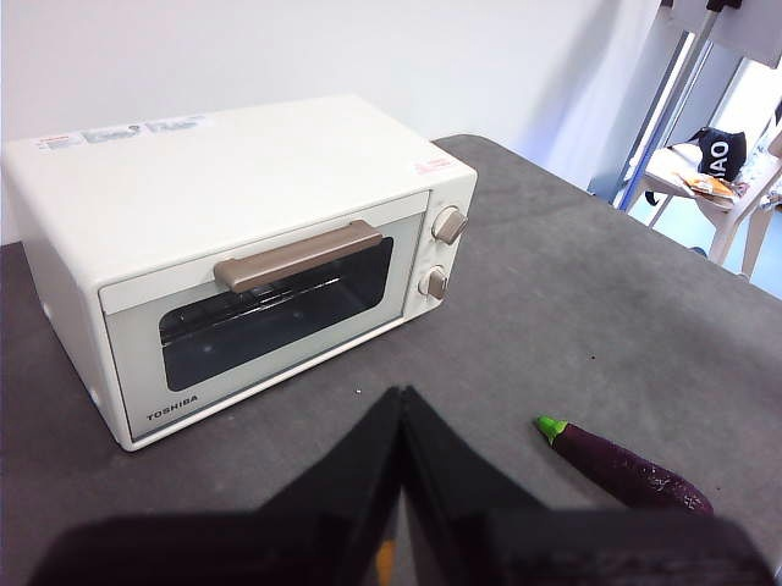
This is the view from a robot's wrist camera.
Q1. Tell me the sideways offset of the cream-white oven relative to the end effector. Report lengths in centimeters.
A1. 13.1 cm to the left

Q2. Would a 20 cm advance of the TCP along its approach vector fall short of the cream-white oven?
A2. yes

